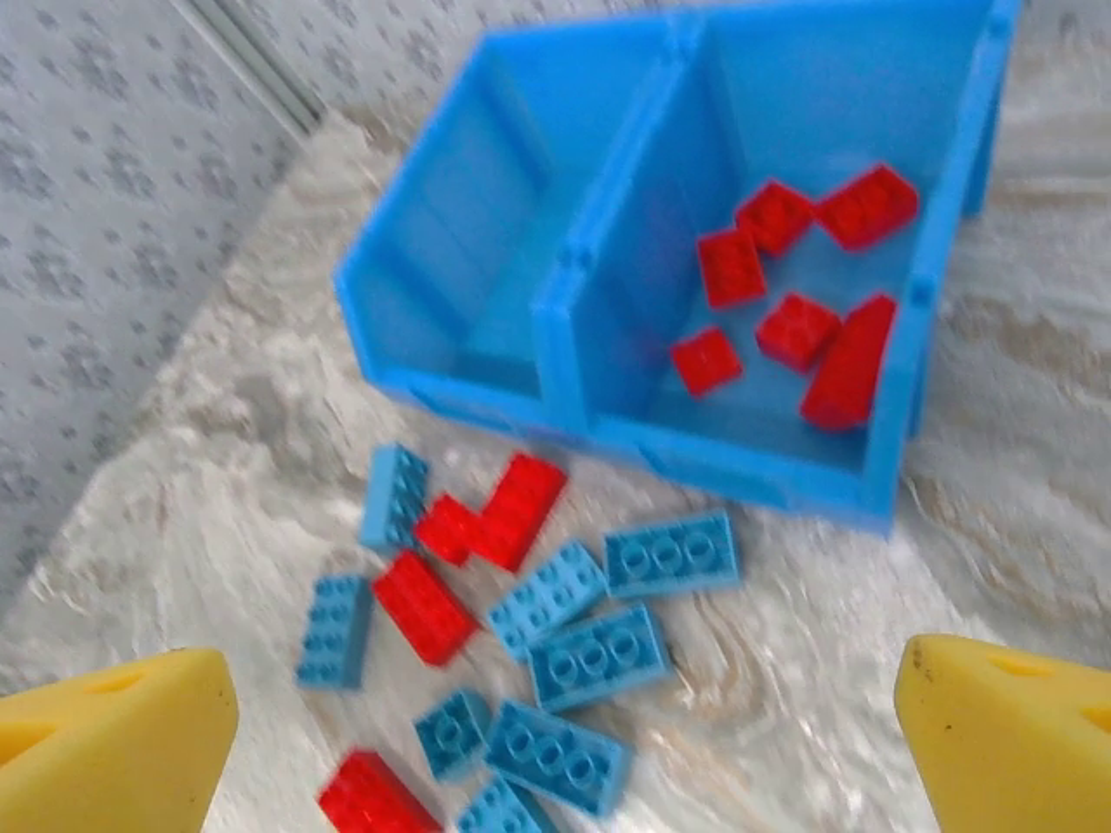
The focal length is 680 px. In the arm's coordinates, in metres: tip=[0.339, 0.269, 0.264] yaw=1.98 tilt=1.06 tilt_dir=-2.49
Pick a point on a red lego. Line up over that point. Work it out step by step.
Red lego: at (434, 620)
Going straight down, the gripper lands at: (800, 784)
Offset right in the picture ≈ -0.172 m
Offset up in the picture ≈ 0.086 m
Picture right, in the arm's axes = (cos(yaw), sin(yaw)) = (cos(1.98), sin(1.98)) = (-0.398, 0.917)
Picture up, in the arm's axes = (-sin(yaw), cos(yaw)) = (-0.917, -0.398)
Move = offset right × picture right + offset up × picture up = -0.172 × (-0.398, 0.917) + 0.086 × (-0.917, -0.398) = (-0.010, -0.192) m
Goal = tip + move = (0.339, 0.269) + (-0.010, -0.192) = (0.329, 0.077) m
Length of the move = √((-0.010)² + (-0.192)²) = 0.192 m
Already lined up (within 0.02 m)? 0.192 ≥ 0.02, so no
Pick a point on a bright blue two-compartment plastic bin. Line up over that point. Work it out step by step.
Bright blue two-compartment plastic bin: at (518, 282)
Going straight down, the gripper lands at: (800, 784)
Offset right in the picture ≈ -0.127 m
Offset up in the picture ≈ 0.321 m
Picture right, in the arm's axes = (cos(yaw), sin(yaw)) = (cos(1.98), sin(1.98)) = (-0.398, 0.917)
Picture up, in the arm's axes = (-sin(yaw), cos(yaw)) = (-0.917, -0.398)
Move = offset right × picture right + offset up × picture up = -0.127 × (-0.398, 0.917) + 0.321 × (-0.917, -0.398) = (-0.244, -0.244) m
Goal = tip + move = (0.339, 0.269) + (-0.244, -0.244) = (0.095, 0.025) m
Length of the move = √((-0.244)² + (-0.244)²) = 0.345 m
Already lined up (within 0.02 m)? 0.345 ≥ 0.02, so no
